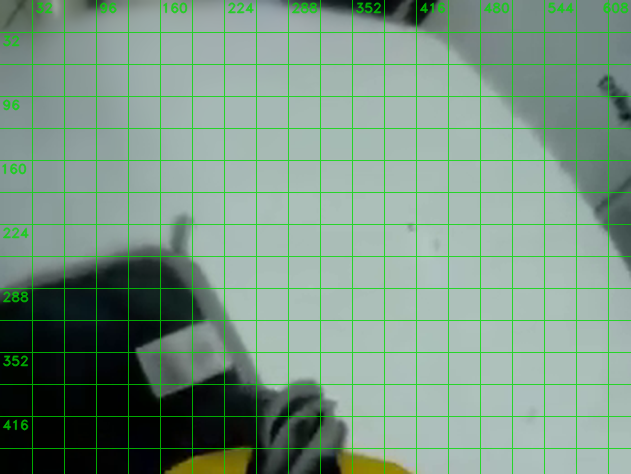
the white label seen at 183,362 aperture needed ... 33 millimeters
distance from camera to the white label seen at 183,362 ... 202 millimeters
